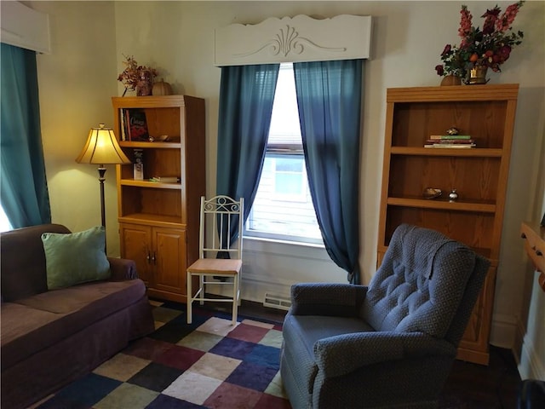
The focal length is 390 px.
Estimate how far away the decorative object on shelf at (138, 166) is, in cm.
362.9
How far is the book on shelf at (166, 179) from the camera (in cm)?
351.2
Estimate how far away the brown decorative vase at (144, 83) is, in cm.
345.3
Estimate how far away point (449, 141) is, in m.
2.586
